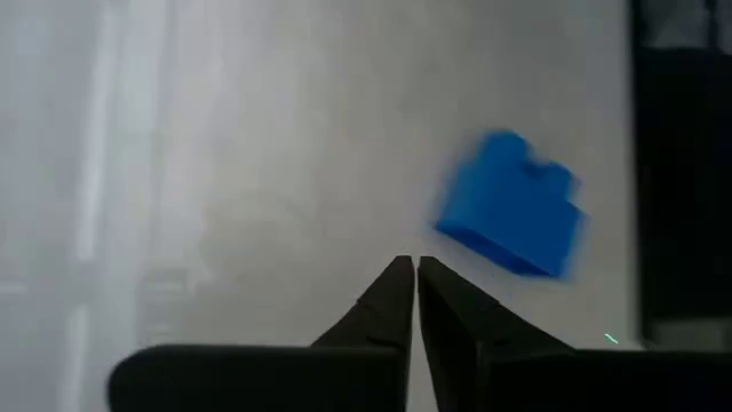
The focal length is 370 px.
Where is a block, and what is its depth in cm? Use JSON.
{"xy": [511, 206], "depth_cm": 17.2}
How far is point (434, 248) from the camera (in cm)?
19.4
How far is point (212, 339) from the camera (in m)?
0.156
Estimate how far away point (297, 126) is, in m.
0.175
